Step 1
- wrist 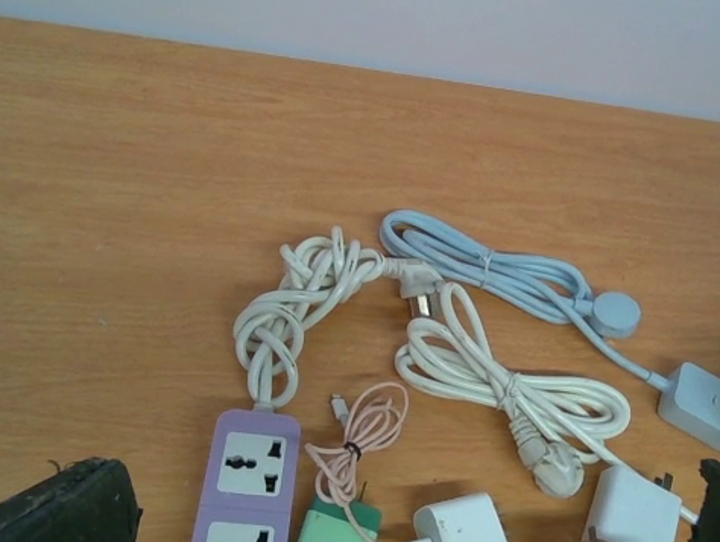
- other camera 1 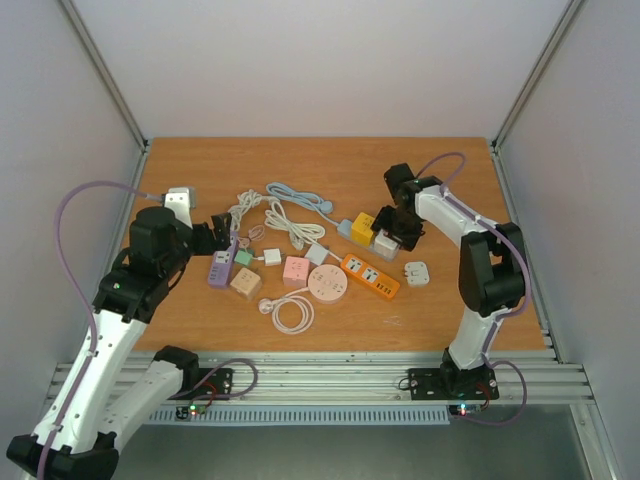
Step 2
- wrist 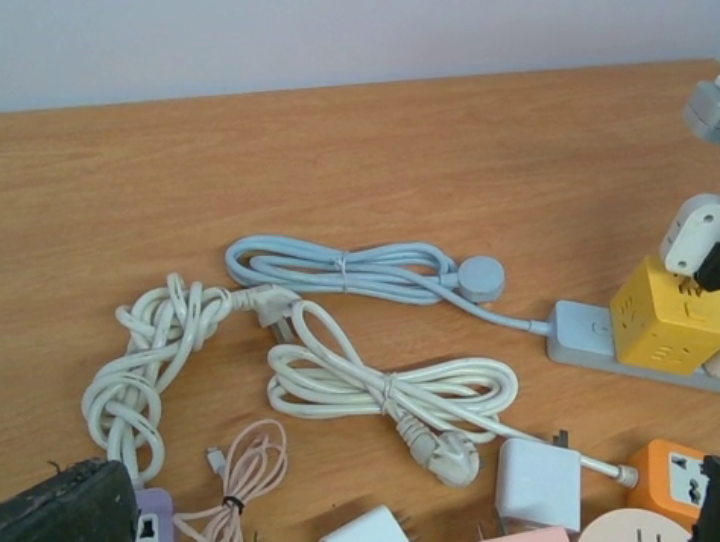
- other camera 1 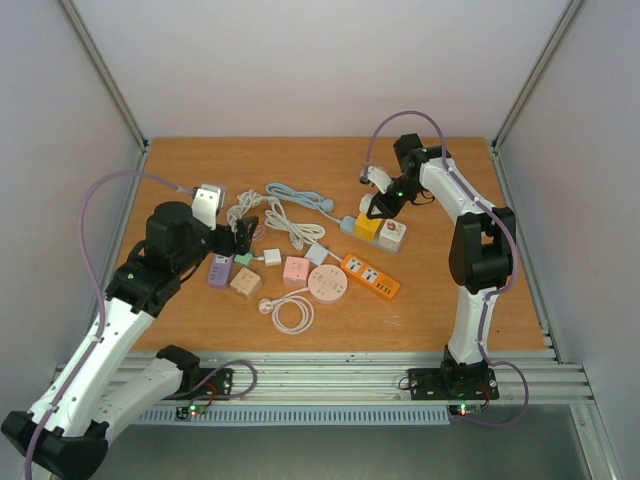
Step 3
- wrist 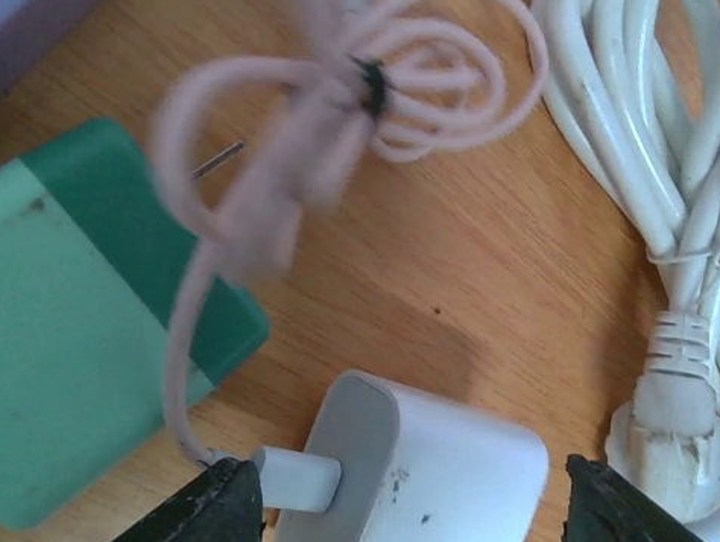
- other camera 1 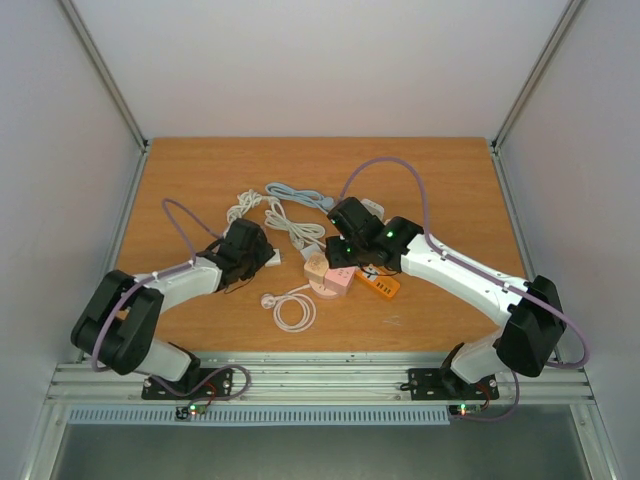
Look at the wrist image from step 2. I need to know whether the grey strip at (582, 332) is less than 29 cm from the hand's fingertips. No.
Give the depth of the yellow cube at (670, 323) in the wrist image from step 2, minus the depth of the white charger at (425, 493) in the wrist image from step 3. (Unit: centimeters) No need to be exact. 29 cm.
